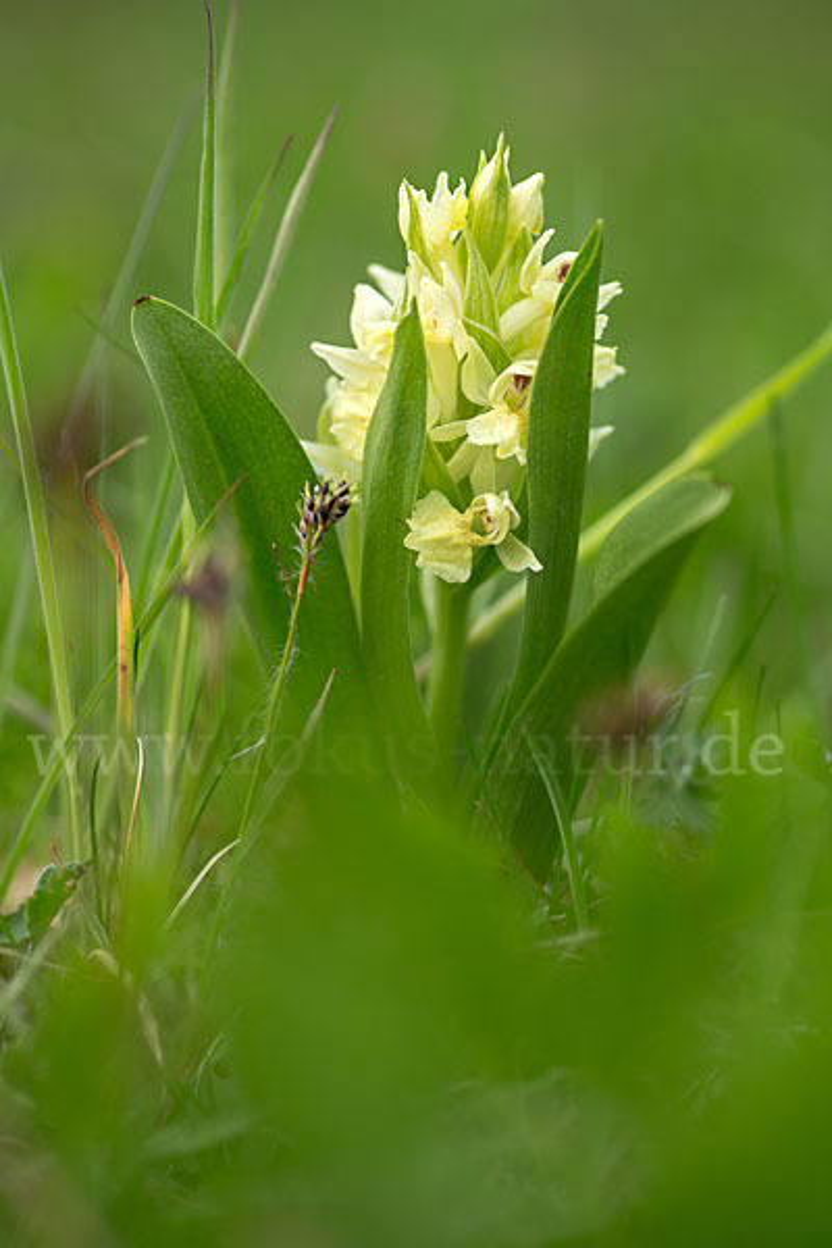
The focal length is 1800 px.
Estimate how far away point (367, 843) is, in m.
0.167
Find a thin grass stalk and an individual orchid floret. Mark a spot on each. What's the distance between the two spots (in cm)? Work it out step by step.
Thin grass stalk: pixel (286, 238), depth ≈ 28.0 cm
Individual orchid floret: pixel (466, 535), depth ≈ 24.7 cm
Offset in the image plane ≈ 5.5 cm
Depth offset = 28.0 - 24.7 = 3.3 cm
Distance = √(offset in the image plane² + depth offset²) = √(5.5² + 3.3²) = 6.4 cm
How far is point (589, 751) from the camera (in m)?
0.258
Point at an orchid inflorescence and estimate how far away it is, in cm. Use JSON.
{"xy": [462, 354], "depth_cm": 25.0}
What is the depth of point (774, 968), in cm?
19.7
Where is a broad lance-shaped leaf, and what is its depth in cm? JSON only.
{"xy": [558, 460], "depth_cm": 24.3}
